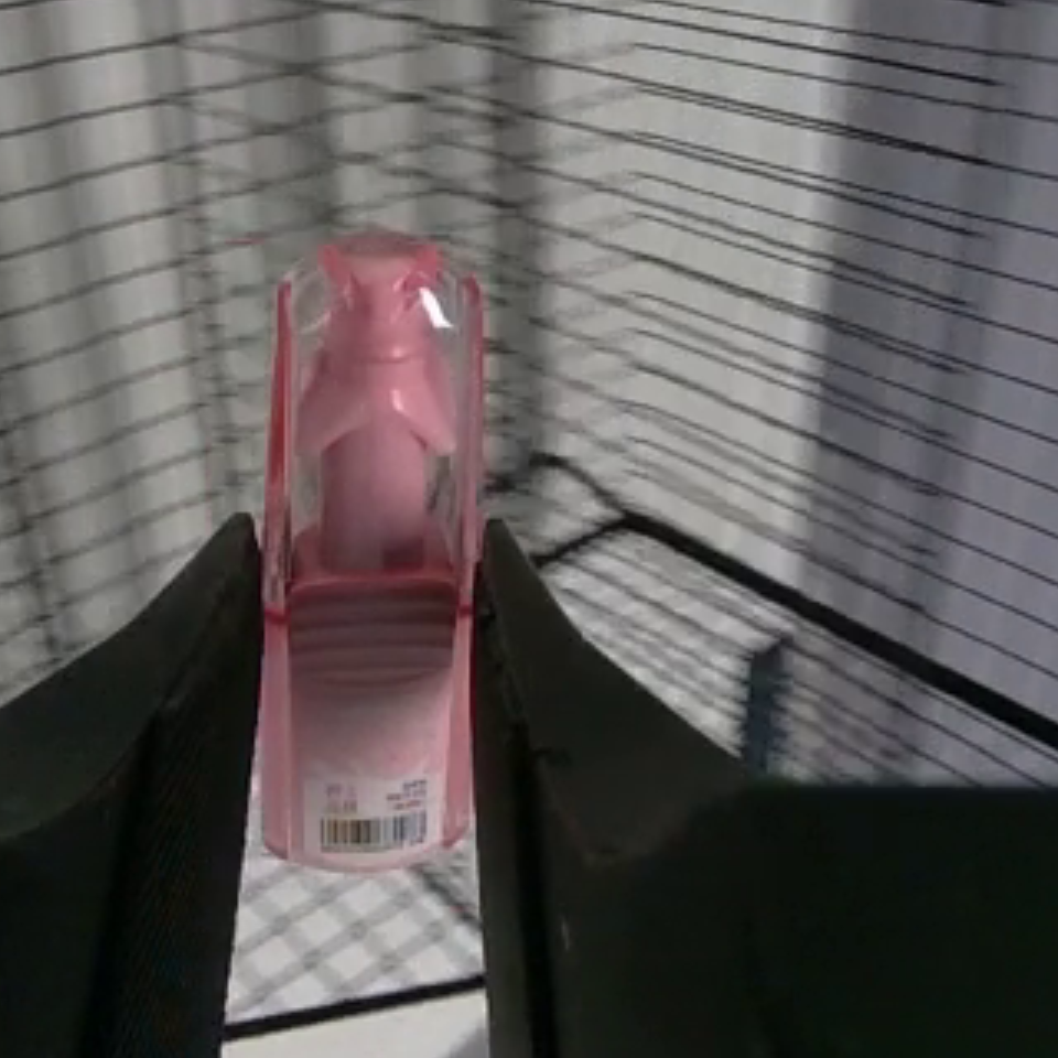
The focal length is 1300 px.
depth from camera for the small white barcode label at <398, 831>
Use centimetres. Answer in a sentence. The depth of the small white barcode label at <398, 831> is 14.5 cm.
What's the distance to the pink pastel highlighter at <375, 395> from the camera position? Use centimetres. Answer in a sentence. From where the picture was taken, the pink pastel highlighter at <375, 395> is about 12.8 cm away.
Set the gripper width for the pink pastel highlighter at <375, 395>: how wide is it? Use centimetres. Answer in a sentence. The pink pastel highlighter at <375, 395> has a width of 2.2 cm.
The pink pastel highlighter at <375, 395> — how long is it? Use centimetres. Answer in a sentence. End to end, the pink pastel highlighter at <375, 395> spans about 7.1 cm.
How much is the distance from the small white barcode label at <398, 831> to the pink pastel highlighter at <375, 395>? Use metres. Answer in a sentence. The direct distance between the small white barcode label at <398, 831> and the pink pastel highlighter at <375, 395> works out to 0.051 m.
